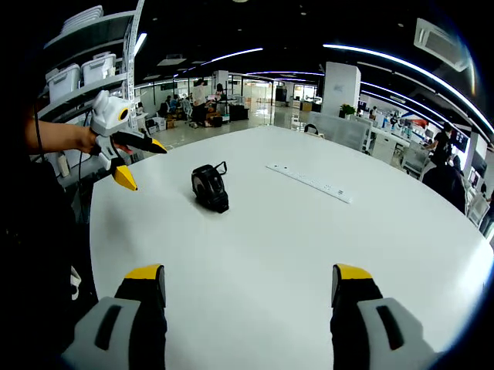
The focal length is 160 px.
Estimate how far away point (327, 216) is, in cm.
34.3
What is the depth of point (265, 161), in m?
0.581
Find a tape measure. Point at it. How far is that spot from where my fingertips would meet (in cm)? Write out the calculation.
Where the fingertips would meet: pixel (254, 264), depth ≈ 12.5 cm
Tape measure: pixel (210, 186), depth ≈ 32.6 cm
Ahead = object depth − fingertip depth = 32.6 − 12.5 = 20.1 cm
Right of the fingertips ≈ -8.5 cm
Down from the fingertips ≈ -7.1 cm
Distance = √(ahead² + right² + down²) = √(20.1² + (-8.5)² + (-7.1)²) = 22.9 cm
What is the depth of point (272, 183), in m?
0.453
